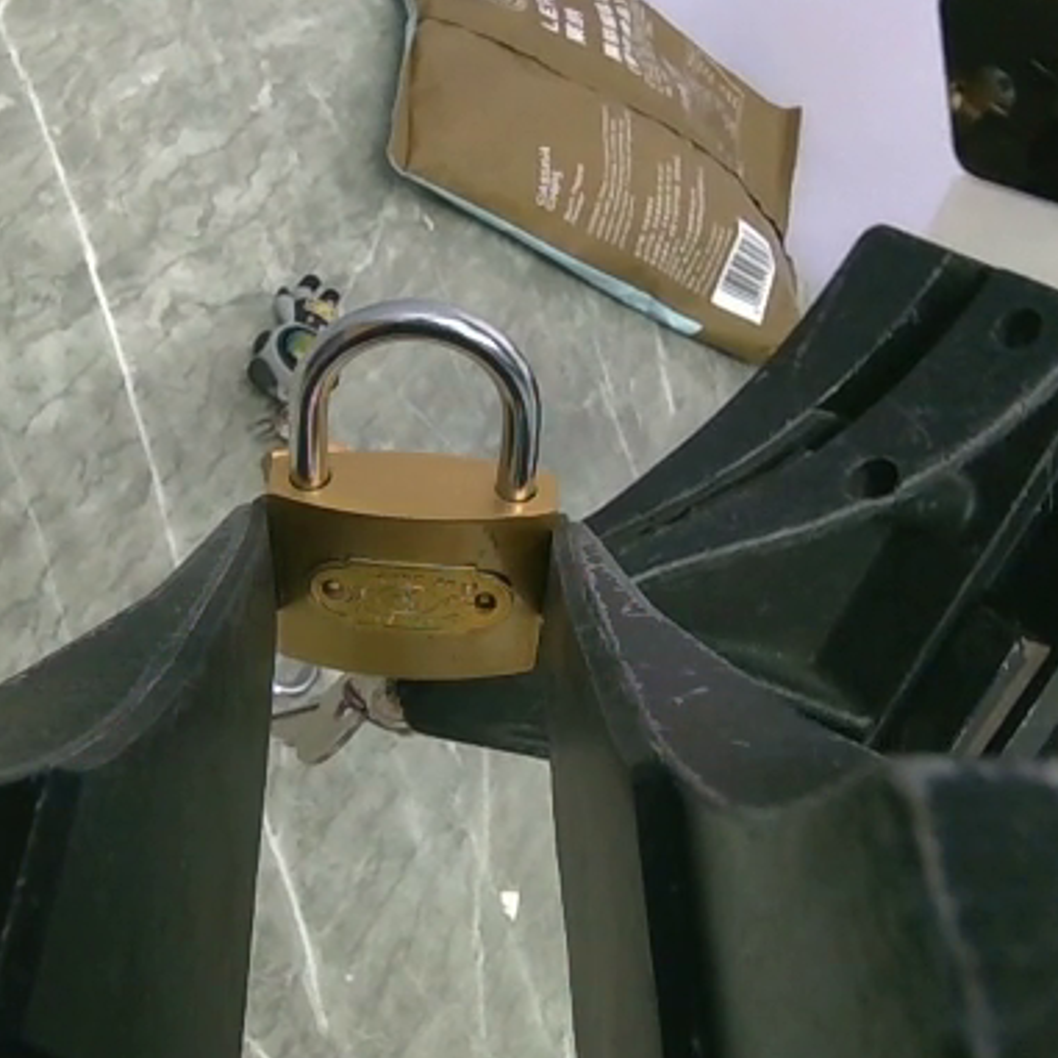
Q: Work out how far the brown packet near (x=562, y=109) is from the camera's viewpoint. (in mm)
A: Roughly 490 mm.
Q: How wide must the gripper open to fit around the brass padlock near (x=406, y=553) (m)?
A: Somewhere near 0.037 m.
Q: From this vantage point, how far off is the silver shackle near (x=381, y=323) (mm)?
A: The camera is 133 mm from the silver shackle near (x=381, y=323).
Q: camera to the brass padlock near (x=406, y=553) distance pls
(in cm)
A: I'd estimate 13.8 cm.
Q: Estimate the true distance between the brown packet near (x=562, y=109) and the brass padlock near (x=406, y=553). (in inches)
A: Around 15.3 in.
